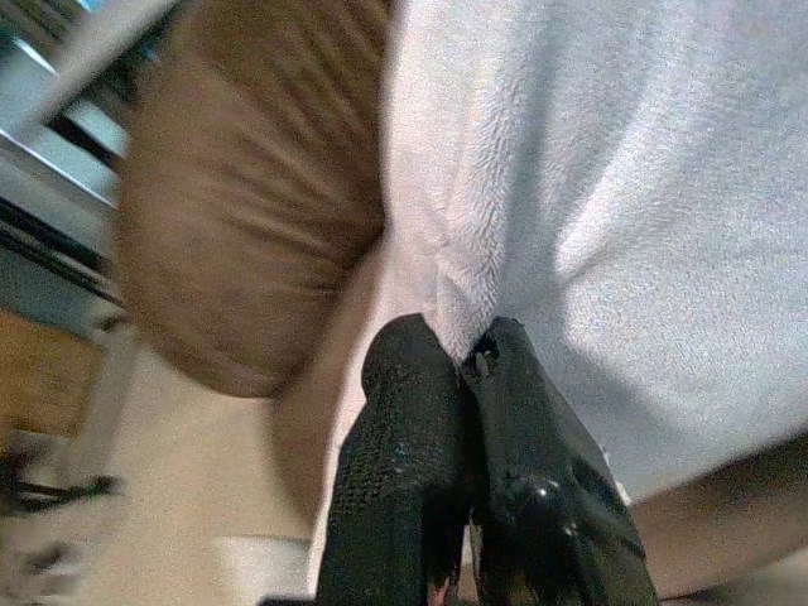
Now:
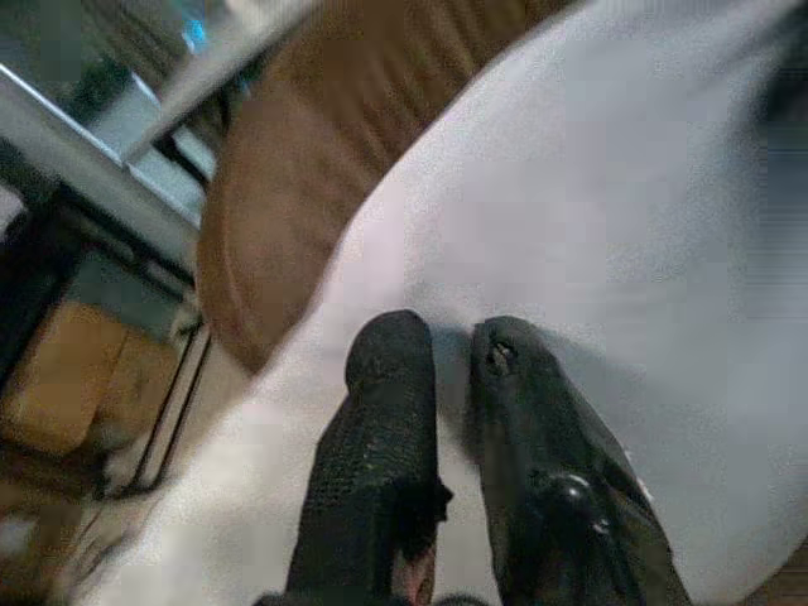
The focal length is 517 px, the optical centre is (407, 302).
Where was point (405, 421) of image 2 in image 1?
on the gripper
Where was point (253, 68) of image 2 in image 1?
[157, 33]
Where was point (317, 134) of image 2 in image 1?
[236, 107]
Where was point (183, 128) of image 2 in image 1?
[80, 101]
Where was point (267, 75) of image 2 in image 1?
[173, 41]
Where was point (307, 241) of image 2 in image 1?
[232, 225]
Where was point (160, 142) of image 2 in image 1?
[54, 117]
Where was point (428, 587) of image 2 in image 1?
on the gripper
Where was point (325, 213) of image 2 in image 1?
[250, 194]
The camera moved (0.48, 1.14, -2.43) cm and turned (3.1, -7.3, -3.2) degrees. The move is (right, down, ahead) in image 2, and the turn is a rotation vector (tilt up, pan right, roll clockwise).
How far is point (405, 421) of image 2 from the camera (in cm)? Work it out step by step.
Same point in image 1: it moves with the camera, so can't triangulate
Depth ~ 6.5 cm
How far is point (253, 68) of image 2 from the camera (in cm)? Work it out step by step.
Same point in image 1: (157, 33)
Lens distortion: small
Without the rotation = (157, 33) rotated by (-3.1, 7.3, 3.2) degrees = (252, 69)
Parallax in x = 252 - 253 = -1 px, too small to triangulate
Depth ~ 84.6 cm
